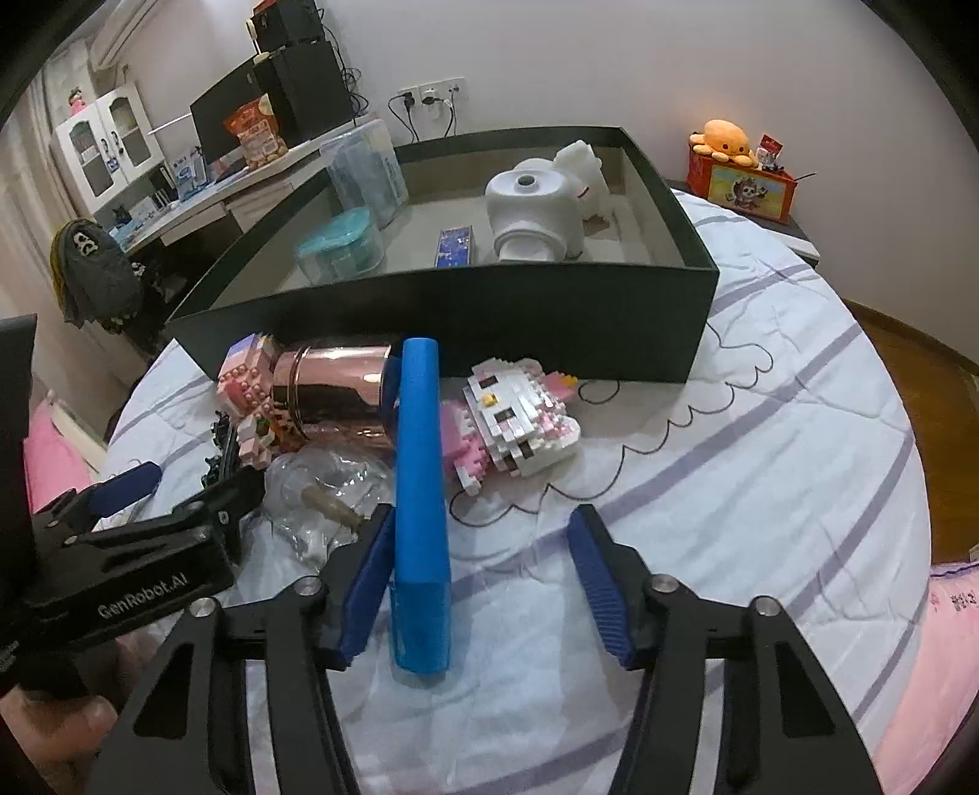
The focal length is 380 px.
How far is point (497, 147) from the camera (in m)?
0.258
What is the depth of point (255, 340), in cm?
14.1
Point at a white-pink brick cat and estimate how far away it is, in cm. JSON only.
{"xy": [519, 422], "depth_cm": 11.6}
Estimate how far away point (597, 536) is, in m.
0.093
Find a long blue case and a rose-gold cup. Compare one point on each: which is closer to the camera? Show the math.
Long blue case: pixel (418, 490), depth ≈ 10.0 cm
Rose-gold cup: pixel (337, 392), depth ≈ 12.4 cm
Depths: 10.0 < 12.4
Closer to the camera: long blue case
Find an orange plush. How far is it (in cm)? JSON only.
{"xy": [728, 140], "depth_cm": 64.9}
